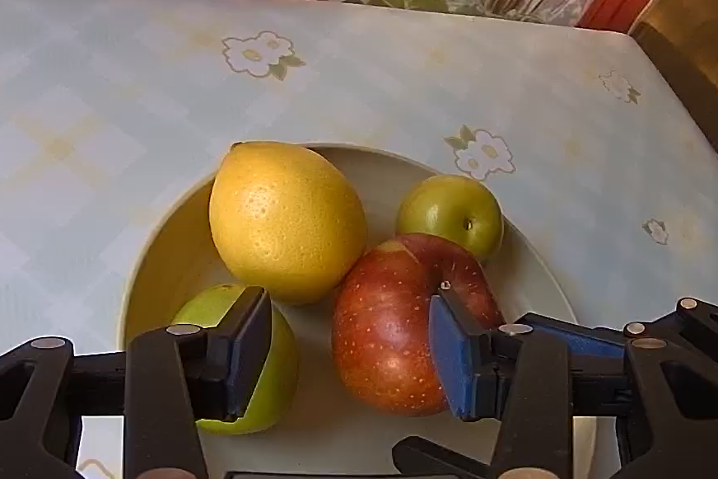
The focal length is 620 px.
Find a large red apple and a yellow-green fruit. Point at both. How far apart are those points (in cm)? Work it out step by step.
Large red apple: at (379, 318), depth ≈ 19.0 cm
Yellow-green fruit: at (287, 222), depth ≈ 20.7 cm
Offset in the image plane ≈ 4.2 cm
Depth offset = 20.7 - 19.0 = 1.7 cm
Distance = sqrt(offset in the image plane^2 + depth offset^2) = sqrt(4.2^2 + 1.7^2) = 4.5 cm
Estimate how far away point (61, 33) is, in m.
0.288
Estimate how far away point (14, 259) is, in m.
0.210
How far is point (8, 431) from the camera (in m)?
0.064
